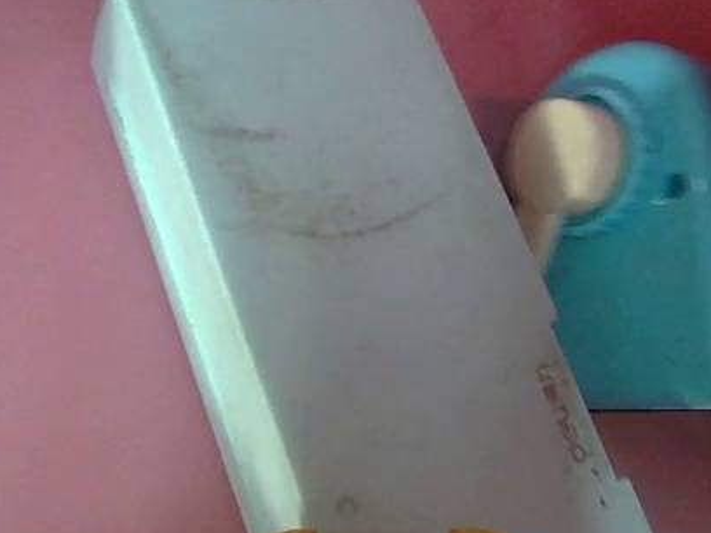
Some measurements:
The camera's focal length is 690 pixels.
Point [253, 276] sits 10.5cm from the camera.
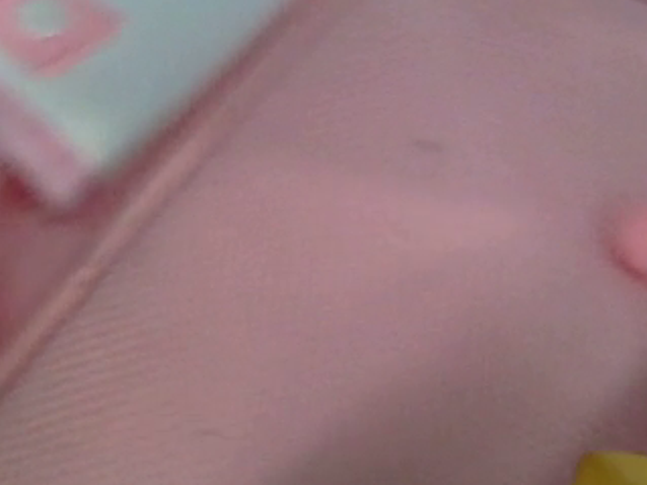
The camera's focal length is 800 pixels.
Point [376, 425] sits 14.2cm from the camera.
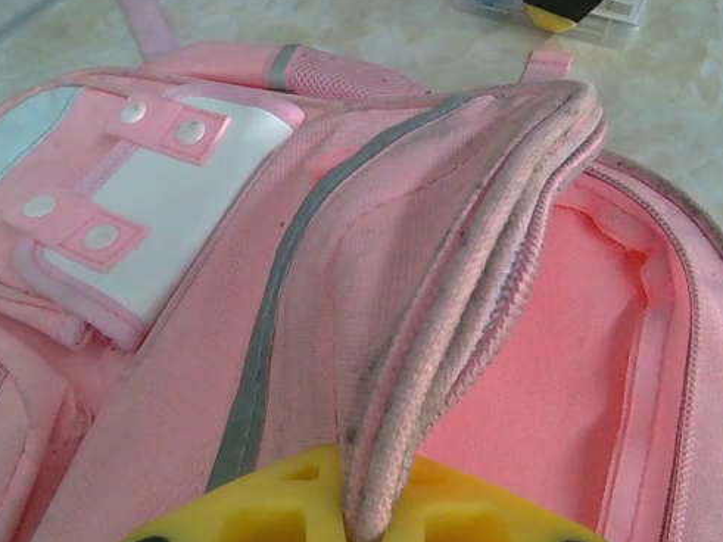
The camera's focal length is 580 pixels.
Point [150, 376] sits 19.0cm from the camera.
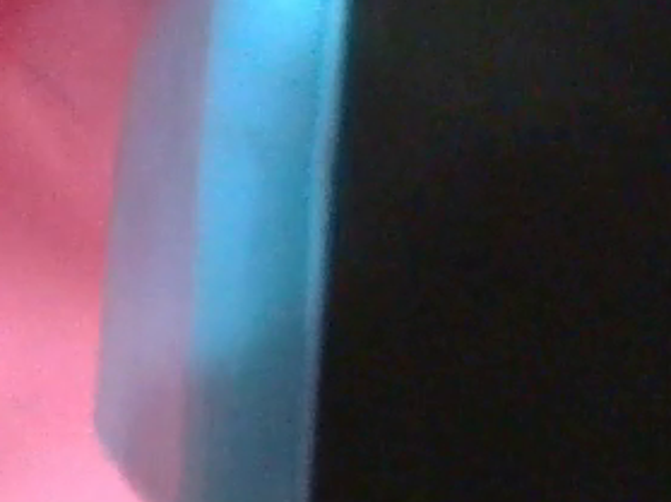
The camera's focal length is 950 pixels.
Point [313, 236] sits 6.2cm from the camera.
